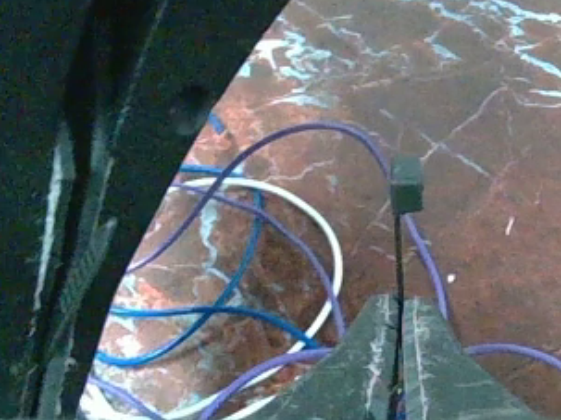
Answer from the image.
which of the spot at x=134, y=184 and the spot at x=374, y=169 does the camera see from farther away
Reply in plain English.
Answer:
Looking at the spot at x=134, y=184 and the spot at x=374, y=169, the one further back is the spot at x=374, y=169.
which of the spot at x=56, y=367 and the spot at x=419, y=352 does the camera see from farther away
Reply in plain English.
Answer:
Looking at the spot at x=56, y=367 and the spot at x=419, y=352, the one further back is the spot at x=56, y=367.
which of the spot at x=343, y=26 and the spot at x=437, y=287 does the camera see from farther away
Reply in plain English.
Answer:
Looking at the spot at x=343, y=26 and the spot at x=437, y=287, the one further back is the spot at x=343, y=26.
what's the real distance the spot at x=62, y=50 to the spot at x=419, y=352
In cm, please. No need to be exact. Reply in plain English.
Answer:
The spot at x=419, y=352 lies at a distance from the spot at x=62, y=50 of about 6 centimetres.
Estimate how far from the lens the spot at x=62, y=50 is. In cm, please. No need to be exact. Reply in plain English.
Answer:
The depth of the spot at x=62, y=50 is 10 centimetres.
